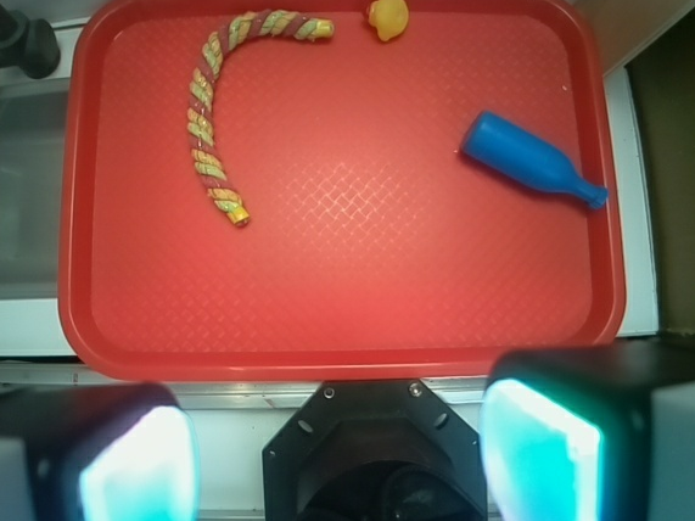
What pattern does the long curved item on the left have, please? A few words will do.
Twisted, multicoloured spiral stripes
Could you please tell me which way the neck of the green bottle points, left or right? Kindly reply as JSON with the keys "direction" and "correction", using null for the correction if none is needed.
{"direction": "right", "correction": "The bottle is blue, not green."}
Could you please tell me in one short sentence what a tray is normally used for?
A tray is normally used for carrying or holding items such as food and drinks.
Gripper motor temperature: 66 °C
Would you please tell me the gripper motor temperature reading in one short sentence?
The gripper motor temperature is 66 °C.
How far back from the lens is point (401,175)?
It's roughly 304 mm from the lens.
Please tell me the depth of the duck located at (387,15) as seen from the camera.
Approximately 297 mm.
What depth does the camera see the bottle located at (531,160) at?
Around 282 mm.
